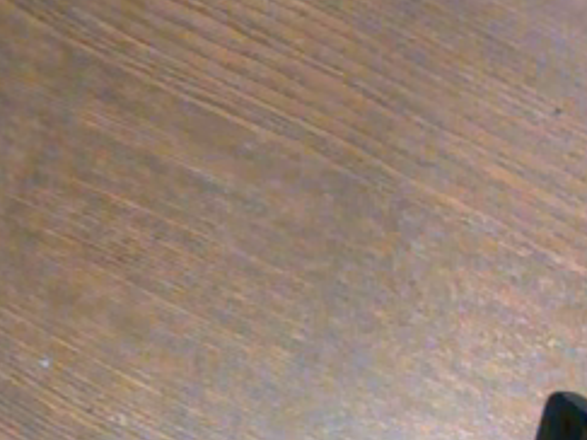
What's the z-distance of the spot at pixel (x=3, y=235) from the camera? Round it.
27 centimeters.
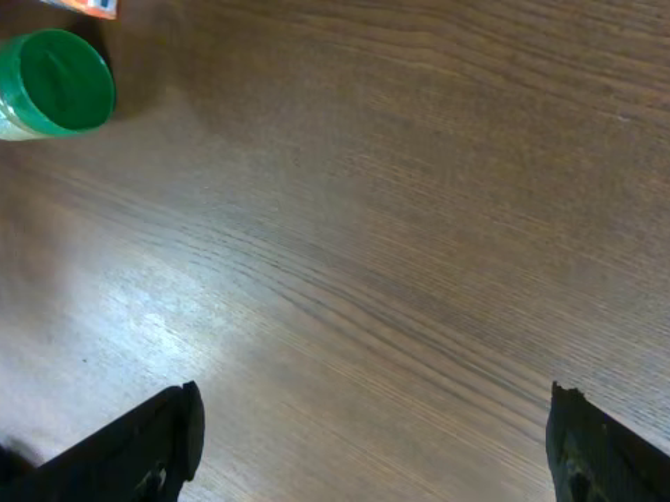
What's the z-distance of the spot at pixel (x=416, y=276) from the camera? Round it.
26 centimeters.
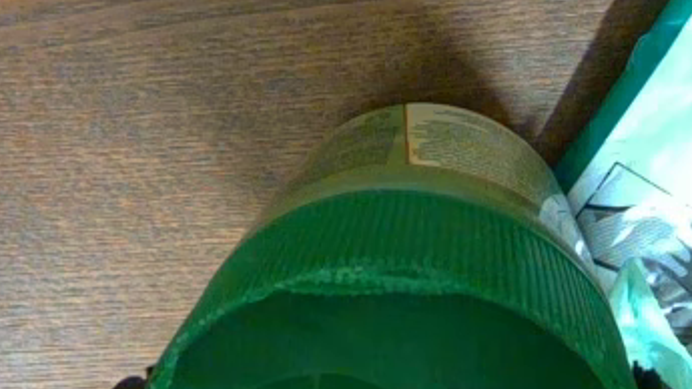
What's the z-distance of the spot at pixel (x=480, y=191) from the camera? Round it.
9 centimeters.
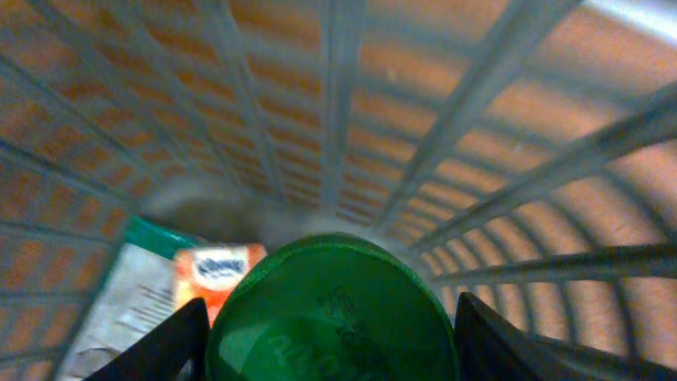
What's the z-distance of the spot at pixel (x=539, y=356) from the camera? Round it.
6 centimeters.
